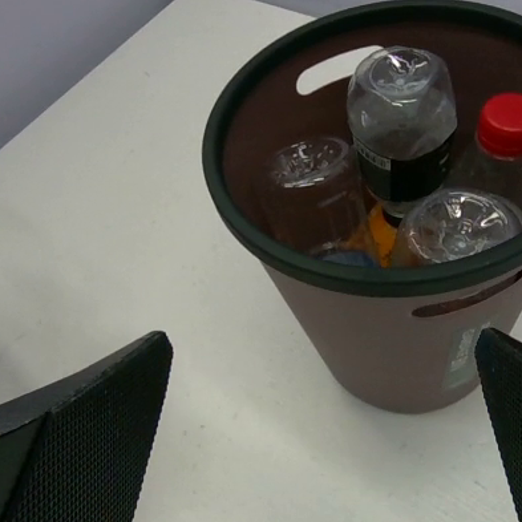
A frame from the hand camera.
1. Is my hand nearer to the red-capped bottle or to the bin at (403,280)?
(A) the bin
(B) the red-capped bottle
A
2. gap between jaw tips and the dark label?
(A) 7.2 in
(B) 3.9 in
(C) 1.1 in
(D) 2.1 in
A
